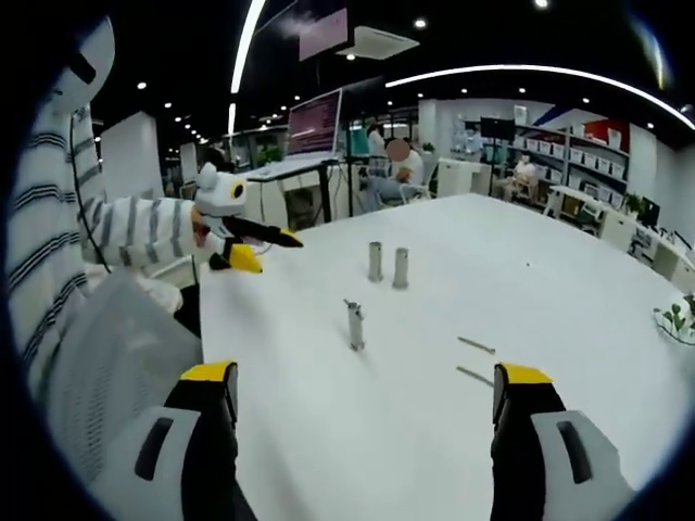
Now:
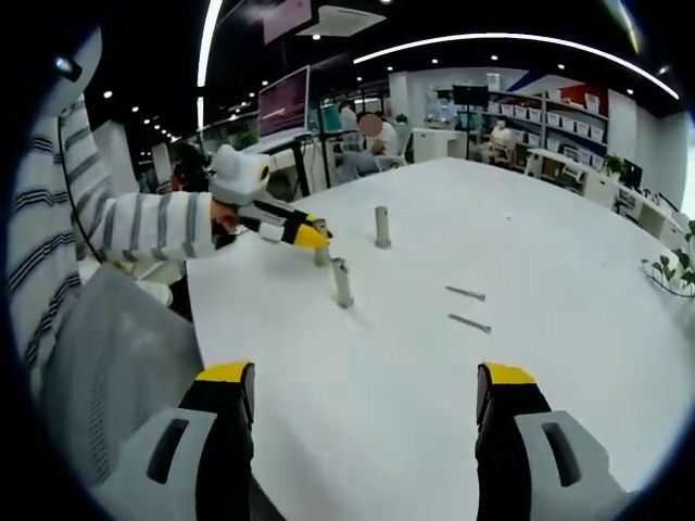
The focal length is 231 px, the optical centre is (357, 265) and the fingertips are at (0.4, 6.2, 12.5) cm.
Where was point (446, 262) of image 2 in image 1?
[461, 310]
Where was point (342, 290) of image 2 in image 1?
[355, 334]
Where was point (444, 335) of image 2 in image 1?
[452, 388]
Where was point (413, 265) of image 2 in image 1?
[427, 311]
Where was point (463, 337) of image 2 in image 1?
[471, 391]
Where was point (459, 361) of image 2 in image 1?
[462, 415]
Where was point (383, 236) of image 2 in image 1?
[401, 278]
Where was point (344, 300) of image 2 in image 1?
[356, 342]
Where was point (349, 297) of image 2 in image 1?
[360, 341]
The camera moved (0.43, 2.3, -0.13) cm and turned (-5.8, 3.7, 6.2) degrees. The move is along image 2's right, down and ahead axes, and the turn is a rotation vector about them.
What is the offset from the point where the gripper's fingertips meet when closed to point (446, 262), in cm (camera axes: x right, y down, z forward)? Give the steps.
In image 1: (461, 310)
Lens distortion: too large to triangulate
Depth by eye: about 32.1 cm
Right of the camera: about 13.0 cm
Down from the camera: about -0.5 cm
From the fingertips = (right, down, depth) - fingertips = (13.0, -0.5, 32.1) - (0.4, 6.2, 12.5) = (12.6, -6.7, 19.6) cm
If I closed now, would that point be between the fingertips? no
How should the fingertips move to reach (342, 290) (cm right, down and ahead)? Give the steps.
In image 1: (355, 334)
Lens distortion: too large to triangulate
Depth by eye: about 25.5 cm
Right of the camera = (x - centre x) * depth / focal length = (342 - 357) * 25.5 / 231 = -1.7 cm
Down from the camera = (y - centre y) * depth / focal length = (290 - 265) * 25.5 / 231 = 2.8 cm
From the fingertips = (right, down, depth) - fingertips = (-1.7, 2.8, 25.5) - (0.4, 6.2, 12.5) = (-2.1, -3.4, 13.0) cm
If I closed now, would that point be between the fingertips? no
